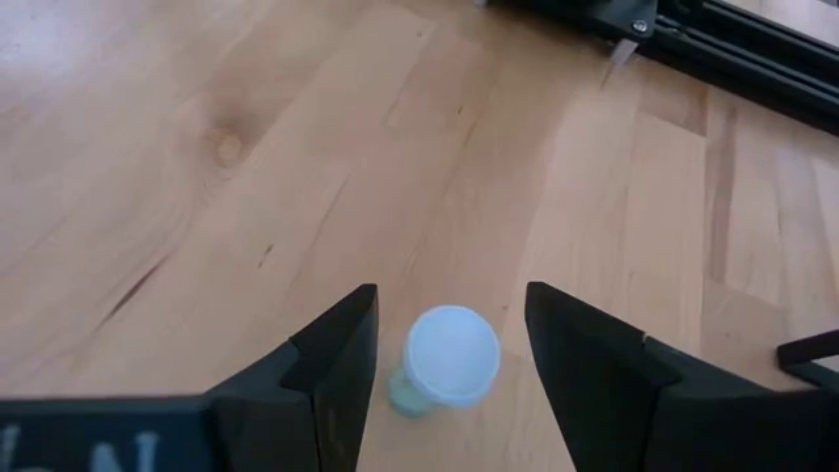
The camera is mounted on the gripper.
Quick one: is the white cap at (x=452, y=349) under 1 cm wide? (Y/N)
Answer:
N
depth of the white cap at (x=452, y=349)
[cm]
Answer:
11.5 cm
